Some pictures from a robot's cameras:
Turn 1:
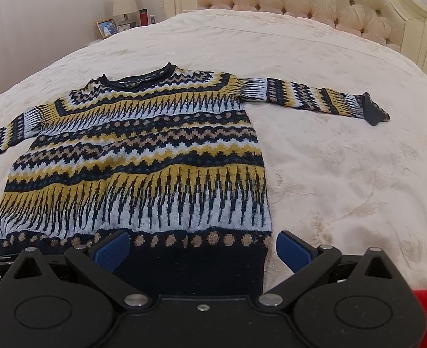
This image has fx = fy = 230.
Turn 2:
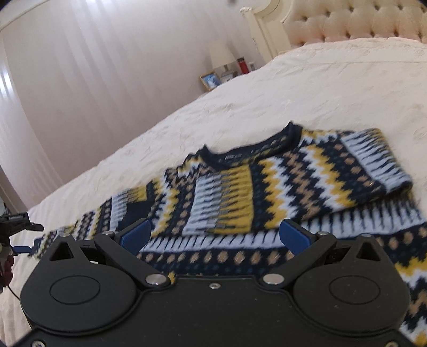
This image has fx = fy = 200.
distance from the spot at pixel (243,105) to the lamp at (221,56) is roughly 1.07 m
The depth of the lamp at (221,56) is 1.32 m.
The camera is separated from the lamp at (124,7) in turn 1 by 1.21 m.
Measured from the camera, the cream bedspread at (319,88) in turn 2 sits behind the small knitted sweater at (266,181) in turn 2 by 0.20 m.
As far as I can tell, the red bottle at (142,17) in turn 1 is 1.27 m from the camera.
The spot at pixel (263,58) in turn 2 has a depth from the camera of 1.18 m.
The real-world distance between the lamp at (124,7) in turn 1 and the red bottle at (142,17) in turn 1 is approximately 0.17 m.
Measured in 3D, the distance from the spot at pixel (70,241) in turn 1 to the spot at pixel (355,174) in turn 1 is 0.34 m.
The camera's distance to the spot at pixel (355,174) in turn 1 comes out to 0.26 m.
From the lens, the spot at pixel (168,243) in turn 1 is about 0.19 m away.
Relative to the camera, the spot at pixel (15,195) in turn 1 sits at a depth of 0.22 m.
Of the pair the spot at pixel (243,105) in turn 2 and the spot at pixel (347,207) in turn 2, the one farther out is the spot at pixel (243,105) in turn 2.
